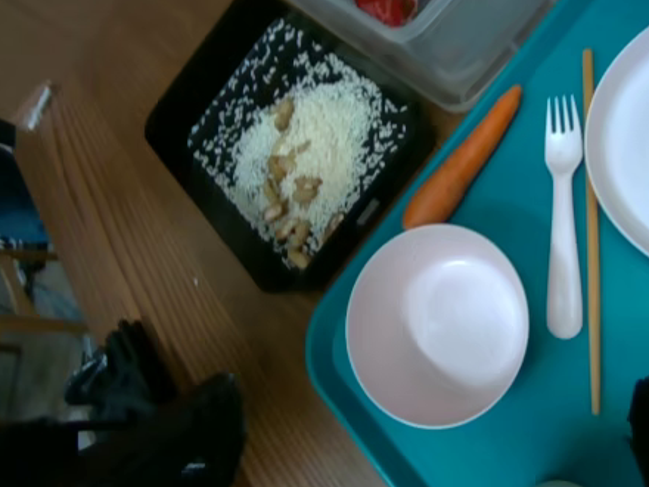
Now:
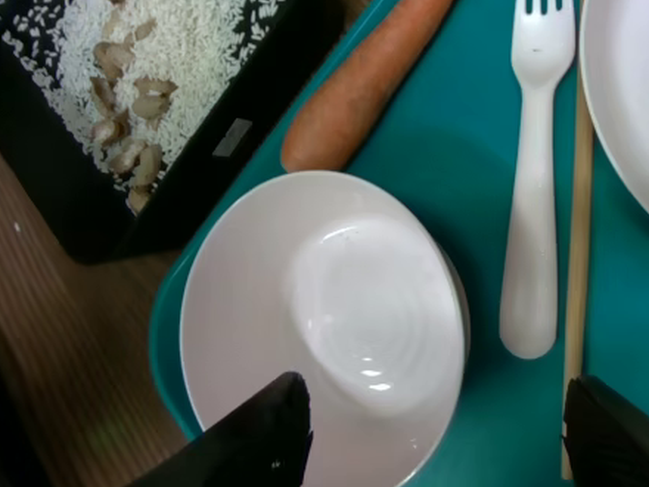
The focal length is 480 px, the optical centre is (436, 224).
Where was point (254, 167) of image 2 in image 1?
[381, 230]
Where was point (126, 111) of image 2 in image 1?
[287, 198]
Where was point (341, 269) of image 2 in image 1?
[440, 293]
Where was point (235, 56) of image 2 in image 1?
[363, 162]
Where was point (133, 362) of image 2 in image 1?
[283, 371]
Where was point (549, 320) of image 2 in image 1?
[578, 314]
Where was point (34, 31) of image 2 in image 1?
[218, 150]
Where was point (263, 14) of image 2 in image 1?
[382, 135]
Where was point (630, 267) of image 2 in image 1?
[626, 279]
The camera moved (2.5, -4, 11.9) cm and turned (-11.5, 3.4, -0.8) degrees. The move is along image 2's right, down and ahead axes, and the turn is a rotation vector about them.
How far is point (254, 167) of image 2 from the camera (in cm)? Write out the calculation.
Same point in image 1: (381, 230)
Lens distortion: small
Without the rotation = (381, 230) rotated by (11.5, -3.4, 0.8) degrees = (351, 131)
Shift in x = 351 − 254 = 97 px
Pixels from centre = 351 − 436 = -85 px
Depth = (focal length × move right − pixels from centre × move ahead) / shift = (480 × 2.5 − (-85) × 11.9) / 97 = (1200 − (-1011.5)) / 97 = 2211.5 / 97 = 22.8 cm
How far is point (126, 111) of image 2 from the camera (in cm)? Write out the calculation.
Same point in image 1: (287, 198)
Lens distortion: small
Without the rotation = (287, 198) rotated by (11.5, -3.4, 0.8) degrees = (251, 95)
Shift in x = 251 − 126 = 125 px
Pixels from centre = 251 − 436 = -185 px
Depth = (focal length × move right − pixels from centre × move ahead) / shift = (480 × 2.5 − (-185) × 11.9) / 125 = (1200 − (-2201.5)) / 125 = 3401.5 / 125 = 27.2 cm
